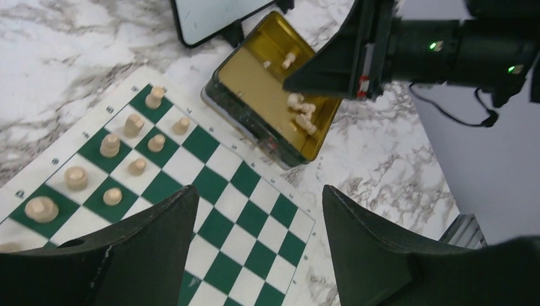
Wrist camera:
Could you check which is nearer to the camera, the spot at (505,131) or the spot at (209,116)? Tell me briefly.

Should be the spot at (209,116).

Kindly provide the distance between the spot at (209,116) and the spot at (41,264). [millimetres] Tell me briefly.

About 325 millimetres.

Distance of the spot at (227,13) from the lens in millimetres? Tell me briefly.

Roughly 372 millimetres.

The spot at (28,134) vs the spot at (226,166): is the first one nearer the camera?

yep

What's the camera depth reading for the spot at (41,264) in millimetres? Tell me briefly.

It's roughly 46 millimetres from the lens.

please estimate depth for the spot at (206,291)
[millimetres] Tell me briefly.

Maybe 306 millimetres.

